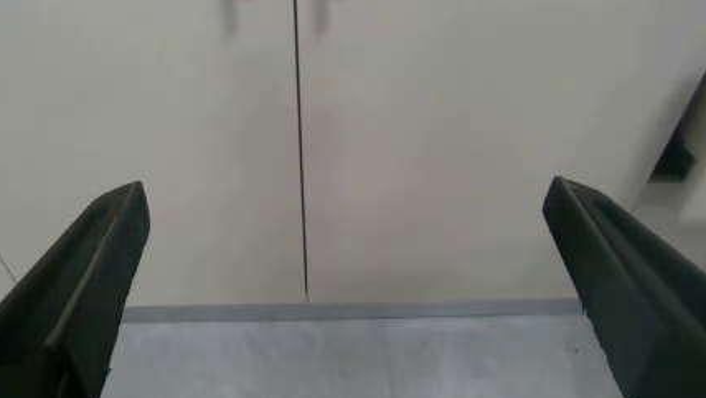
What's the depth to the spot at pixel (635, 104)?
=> 57.9 cm
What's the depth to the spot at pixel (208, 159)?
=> 58.0 cm
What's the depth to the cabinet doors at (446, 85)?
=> 54.4 cm
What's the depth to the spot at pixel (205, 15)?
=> 47.6 cm
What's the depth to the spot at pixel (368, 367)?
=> 80.1 cm
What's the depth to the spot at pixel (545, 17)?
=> 50.5 cm
